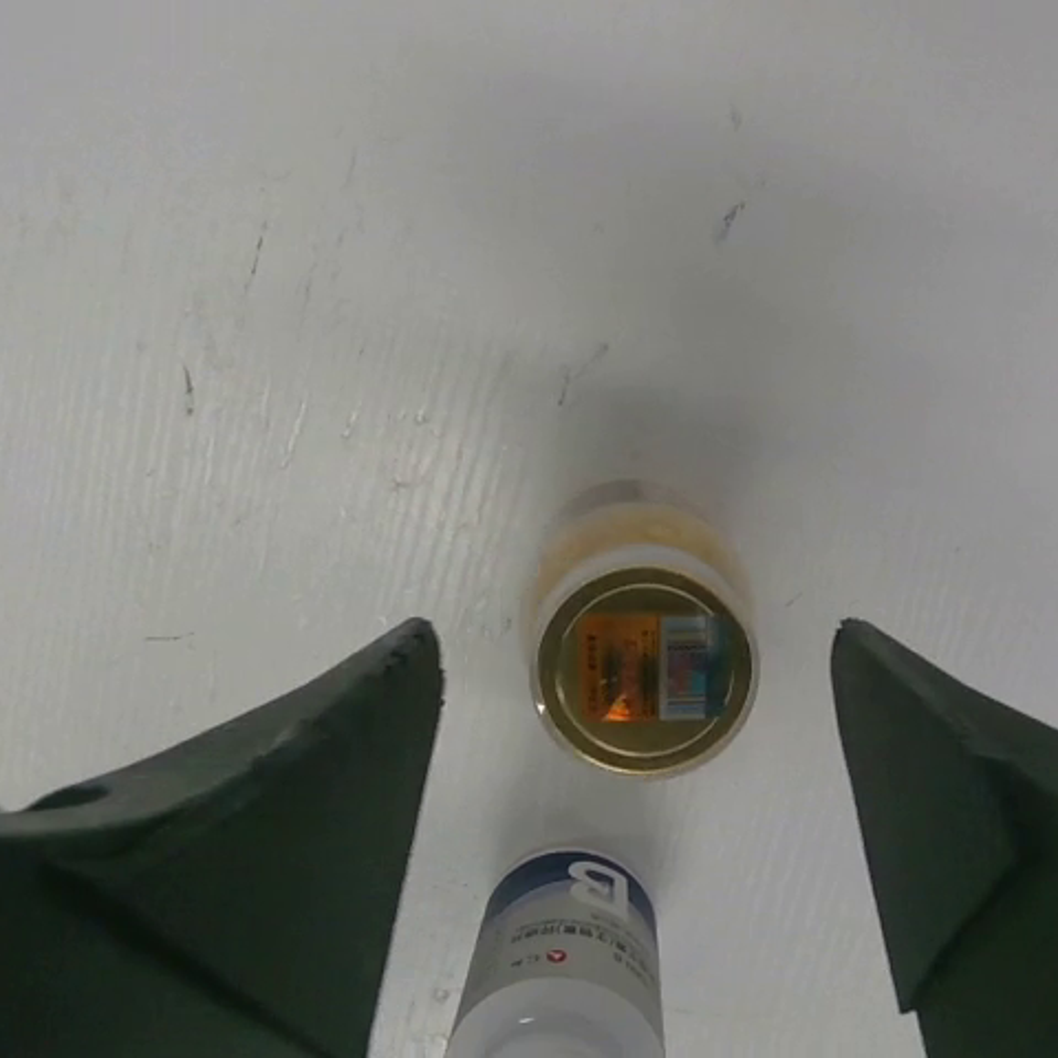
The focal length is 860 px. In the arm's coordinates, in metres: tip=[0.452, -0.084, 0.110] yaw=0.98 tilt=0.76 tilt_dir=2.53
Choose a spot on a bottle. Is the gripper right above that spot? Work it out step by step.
Bottle: pixel (563, 979)
Spot straight below the gripper: (638, 636)
Offset right in the picture: about -0.016 m
Offset up in the picture: about -0.087 m
Picture right, in the arm's axes = (cos(yaw), sin(yaw)) = (cos(0.98), sin(0.98)) = (0.557, 0.830)
Picture up, in the arm's axes = (-sin(yaw), cos(yaw)) = (-0.830, 0.557)
Move = offset right * picture right + offset up * picture up = -0.016 * (0.557, 0.830) + (-0.087) * (-0.830, 0.557) = (0.063, -0.062) m
New position = tip + move = (0.452, -0.084) + (0.063, -0.062) = (0.515, -0.146) m
Distance to move = sqrt(0.063^2 + (-0.062)^2) = 0.088 m
Lined up (within 0.02 m)? 0.088 >= 0.02, so no
